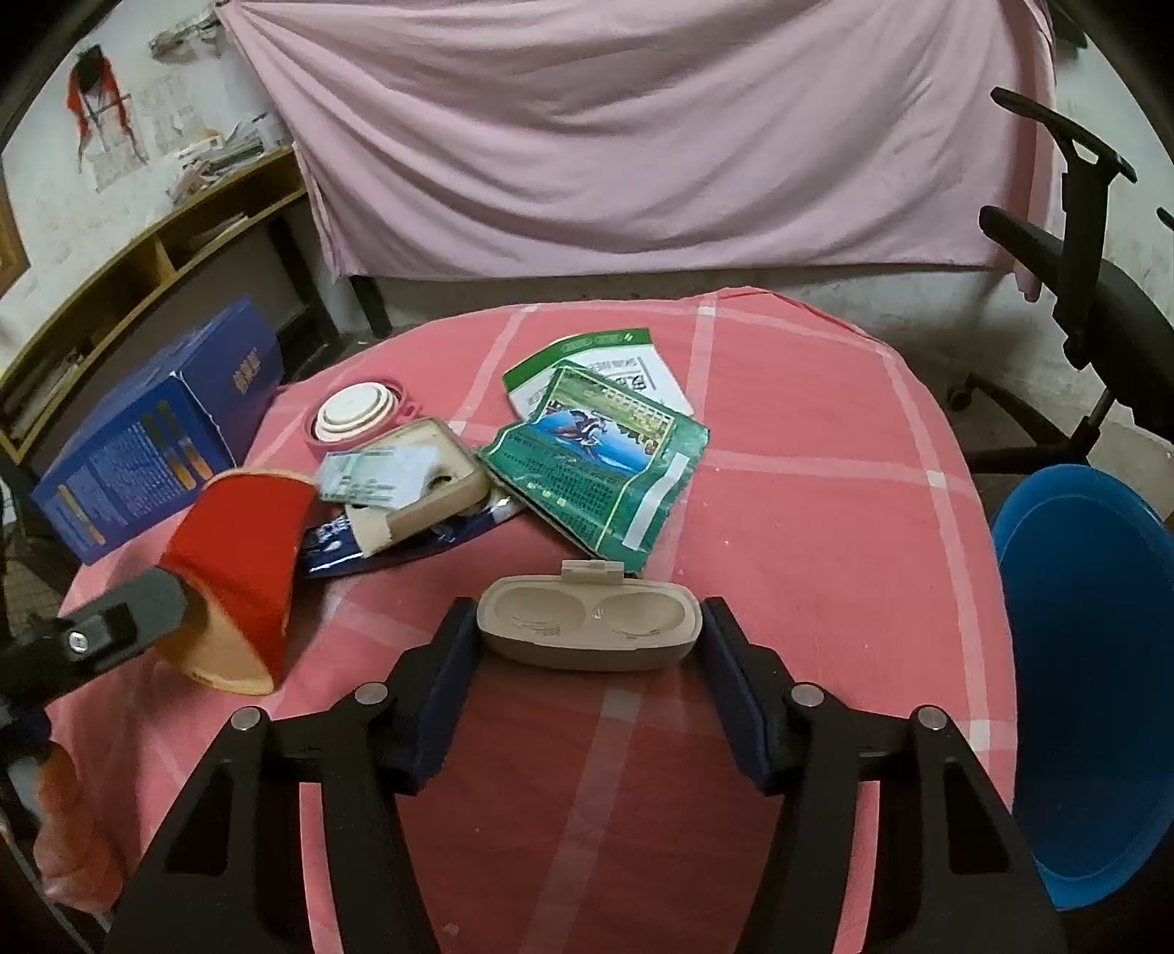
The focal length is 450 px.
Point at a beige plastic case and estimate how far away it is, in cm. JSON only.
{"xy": [588, 621], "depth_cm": 10.7}
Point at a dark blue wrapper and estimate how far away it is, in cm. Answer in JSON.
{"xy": [345, 547], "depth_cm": 13.4}
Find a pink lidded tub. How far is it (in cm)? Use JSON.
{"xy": [353, 418], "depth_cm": 18.7}
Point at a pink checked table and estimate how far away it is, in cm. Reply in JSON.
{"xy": [808, 528], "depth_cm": 13.1}
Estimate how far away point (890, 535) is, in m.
0.122
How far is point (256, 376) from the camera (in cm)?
23.4
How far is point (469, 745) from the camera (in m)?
0.099
